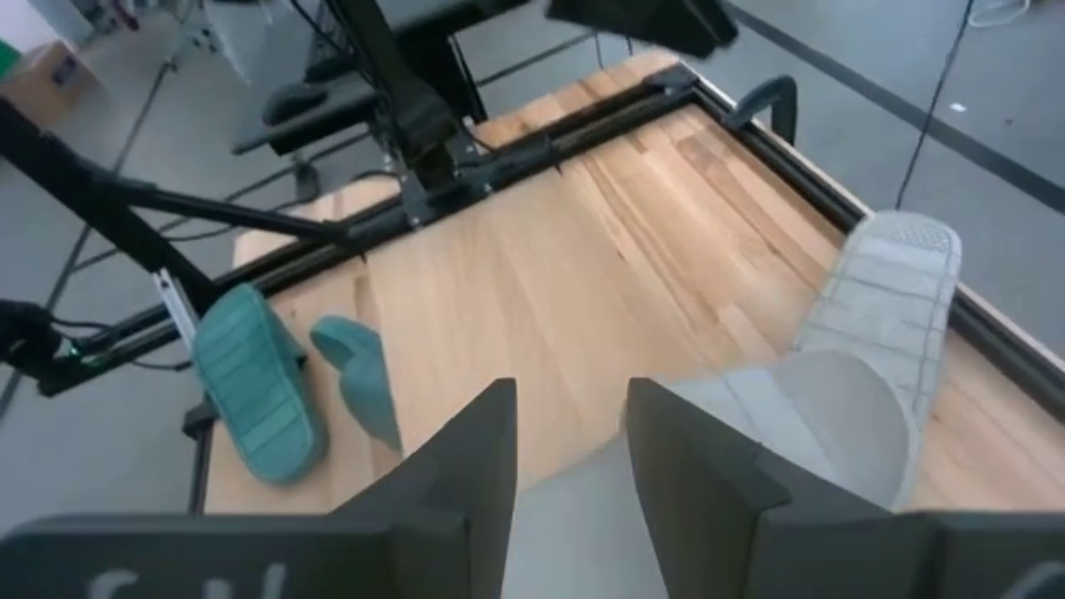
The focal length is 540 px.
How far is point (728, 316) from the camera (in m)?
0.519
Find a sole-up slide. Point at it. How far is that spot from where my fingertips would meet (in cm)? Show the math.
Where the fingertips would meet: at (579, 394), depth ≈ 10.9 cm
Sole-up slide: at (245, 348), depth ≈ 60.8 cm
Forward = object depth - fingertip depth = 60.8 - 10.9 = 49.9 cm
Right of the fingertips ≈ -33.1 cm
Down from the fingertips ≈ 3.3 cm
Straight-line distance = sqrt(forward^2 + right^2 + down^2) = sqrt(49.9^2 + (-33.1)^2 + 3.3^2) = 60.0 cm
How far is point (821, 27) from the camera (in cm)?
225.0
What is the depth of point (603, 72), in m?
0.858
